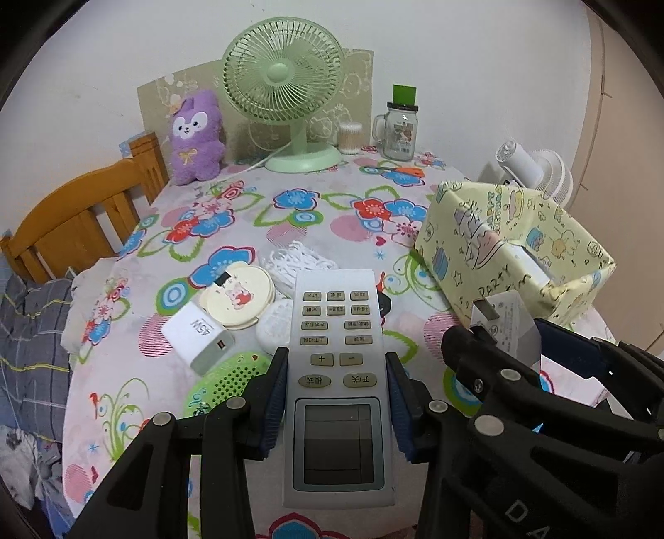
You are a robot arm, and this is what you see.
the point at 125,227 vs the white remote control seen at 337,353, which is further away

The point at 125,227.

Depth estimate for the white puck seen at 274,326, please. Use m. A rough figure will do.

Approximately 0.21m.

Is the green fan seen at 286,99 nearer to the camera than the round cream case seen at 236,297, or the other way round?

The round cream case.

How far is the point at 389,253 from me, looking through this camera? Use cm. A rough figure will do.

Approximately 30cm.

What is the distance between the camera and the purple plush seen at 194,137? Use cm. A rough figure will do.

Approximately 42cm.

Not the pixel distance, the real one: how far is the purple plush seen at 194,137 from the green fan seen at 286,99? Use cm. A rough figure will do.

Approximately 24cm.

